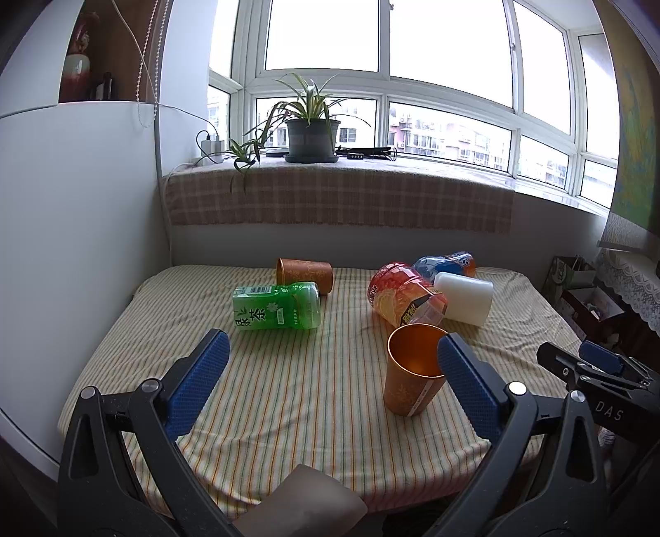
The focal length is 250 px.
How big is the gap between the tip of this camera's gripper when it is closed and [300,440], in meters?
0.158

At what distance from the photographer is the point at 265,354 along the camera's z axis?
0.307m

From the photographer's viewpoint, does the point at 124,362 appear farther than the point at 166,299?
No

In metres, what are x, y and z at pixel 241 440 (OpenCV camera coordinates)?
(-0.089, 0.176, 0.193)

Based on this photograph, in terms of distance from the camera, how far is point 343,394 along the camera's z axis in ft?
0.842

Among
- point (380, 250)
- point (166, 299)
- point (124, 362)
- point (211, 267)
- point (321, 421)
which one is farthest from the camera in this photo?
point (380, 250)

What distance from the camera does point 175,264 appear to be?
2.011 ft

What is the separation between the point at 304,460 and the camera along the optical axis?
181 millimetres

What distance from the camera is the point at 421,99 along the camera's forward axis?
42.23 inches

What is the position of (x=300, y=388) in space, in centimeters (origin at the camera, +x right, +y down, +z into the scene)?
(-3.4, 14.3, 26.3)

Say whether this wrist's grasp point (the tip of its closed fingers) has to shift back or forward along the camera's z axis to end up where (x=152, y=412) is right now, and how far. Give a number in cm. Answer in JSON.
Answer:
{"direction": "back", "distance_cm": 8.3}

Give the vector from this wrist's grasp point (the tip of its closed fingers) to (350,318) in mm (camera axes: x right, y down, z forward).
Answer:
(29, 51, 248)

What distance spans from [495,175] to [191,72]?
1.572 metres

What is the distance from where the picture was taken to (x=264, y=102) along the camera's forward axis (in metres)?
1.091

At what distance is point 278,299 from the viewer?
325 millimetres

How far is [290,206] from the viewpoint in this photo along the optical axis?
22.17 inches

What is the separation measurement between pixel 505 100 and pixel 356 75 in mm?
966

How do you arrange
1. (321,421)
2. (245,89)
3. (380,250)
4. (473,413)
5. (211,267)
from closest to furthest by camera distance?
(473,413) < (321,421) < (211,267) < (380,250) < (245,89)

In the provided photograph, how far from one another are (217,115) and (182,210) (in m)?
0.663

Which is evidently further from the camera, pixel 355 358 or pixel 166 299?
pixel 166 299

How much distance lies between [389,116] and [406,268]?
1128mm

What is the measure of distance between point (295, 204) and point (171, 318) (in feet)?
1.171

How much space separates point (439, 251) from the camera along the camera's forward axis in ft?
2.024

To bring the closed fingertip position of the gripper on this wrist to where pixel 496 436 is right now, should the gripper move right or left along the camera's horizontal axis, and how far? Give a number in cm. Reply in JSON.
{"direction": "right", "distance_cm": 5.0}

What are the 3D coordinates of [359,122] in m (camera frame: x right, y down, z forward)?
(0.148, -0.726, 1.174)

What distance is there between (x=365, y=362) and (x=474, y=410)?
245 millimetres

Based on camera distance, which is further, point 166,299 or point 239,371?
point 166,299
